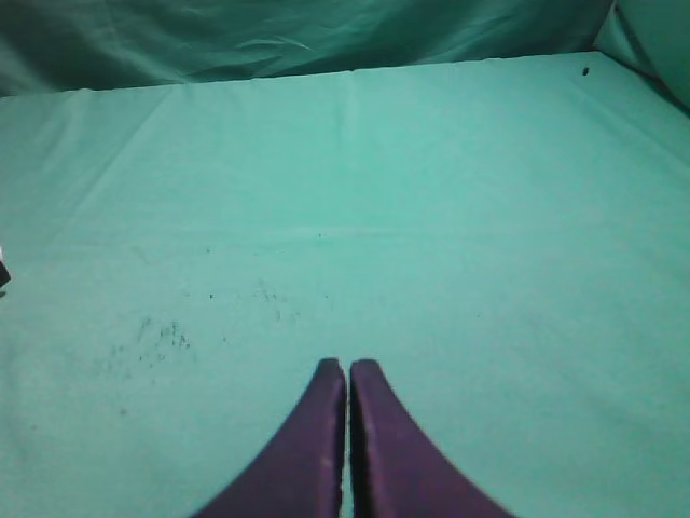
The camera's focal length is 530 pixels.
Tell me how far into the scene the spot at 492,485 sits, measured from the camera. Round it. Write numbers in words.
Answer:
twenty-four centimetres
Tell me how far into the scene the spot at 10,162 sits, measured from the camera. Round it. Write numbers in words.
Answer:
fifty-six centimetres
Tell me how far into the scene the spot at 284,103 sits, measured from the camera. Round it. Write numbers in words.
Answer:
sixty-one centimetres
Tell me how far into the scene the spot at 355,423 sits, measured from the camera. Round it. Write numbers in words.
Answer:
nine centimetres
